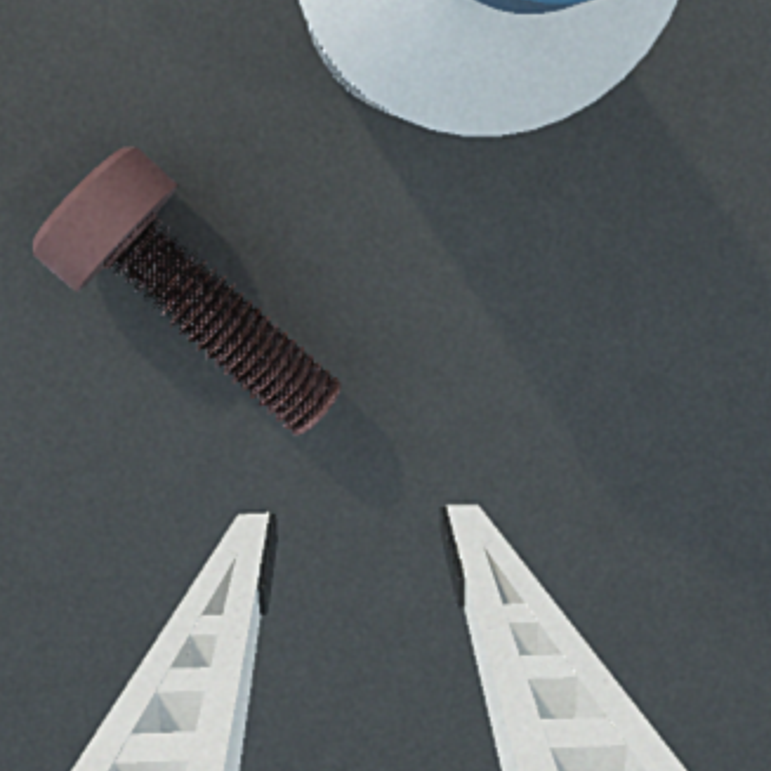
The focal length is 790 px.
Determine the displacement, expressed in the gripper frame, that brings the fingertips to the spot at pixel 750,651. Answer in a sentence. Head 0.134 meters to the right, 0.119 meters down and 0.119 meters forward.
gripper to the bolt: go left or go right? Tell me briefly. Left, judging by the image.
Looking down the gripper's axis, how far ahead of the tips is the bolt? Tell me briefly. Estimated 0.093 meters.
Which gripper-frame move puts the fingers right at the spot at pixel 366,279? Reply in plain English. Should be 0.005 meters to the right, 0.008 meters up and 0.118 meters forward.
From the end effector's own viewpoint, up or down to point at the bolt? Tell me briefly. Up, in its own frame.
